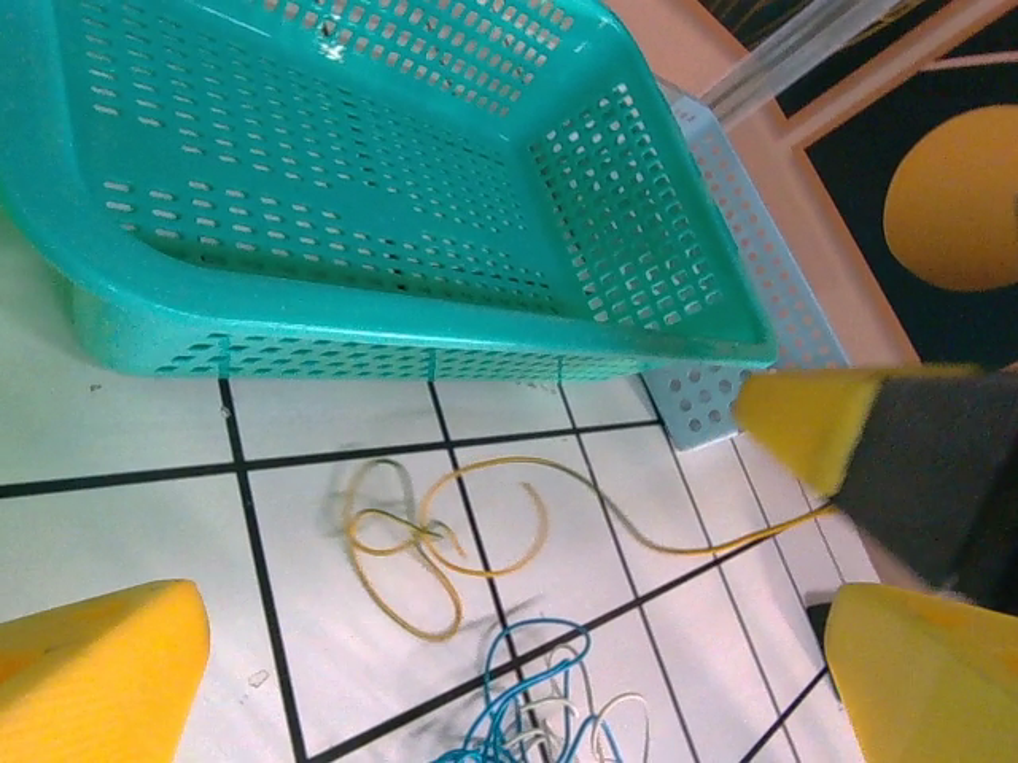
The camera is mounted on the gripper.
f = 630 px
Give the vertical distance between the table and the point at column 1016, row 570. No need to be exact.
roughly 18 cm
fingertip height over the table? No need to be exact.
roughly 14 cm
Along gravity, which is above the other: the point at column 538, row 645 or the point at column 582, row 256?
the point at column 582, row 256
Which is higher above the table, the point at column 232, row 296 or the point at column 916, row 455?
the point at column 916, row 455
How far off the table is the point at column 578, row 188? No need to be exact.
roughly 4 cm
